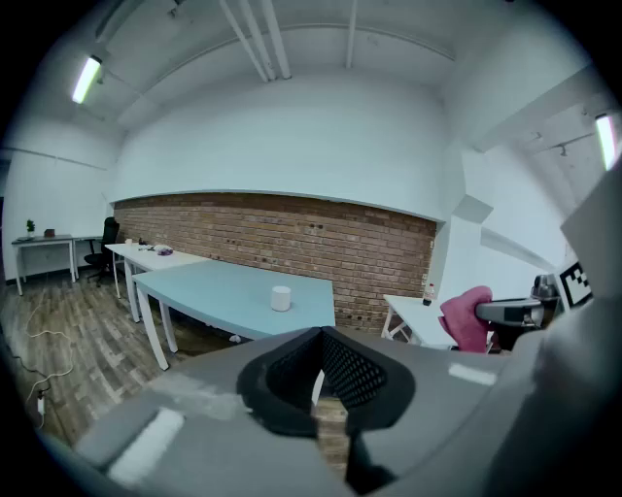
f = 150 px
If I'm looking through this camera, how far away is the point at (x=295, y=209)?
It's about 120.6 cm away.
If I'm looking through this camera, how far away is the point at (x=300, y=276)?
It's about 123.4 cm away.
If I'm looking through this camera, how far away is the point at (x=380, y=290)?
It's about 119.4 cm away.
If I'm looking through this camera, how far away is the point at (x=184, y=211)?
It's about 134.3 cm away.
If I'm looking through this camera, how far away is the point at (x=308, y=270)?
It's about 123.8 cm away.
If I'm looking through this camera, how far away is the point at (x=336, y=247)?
It's about 120.1 cm away.
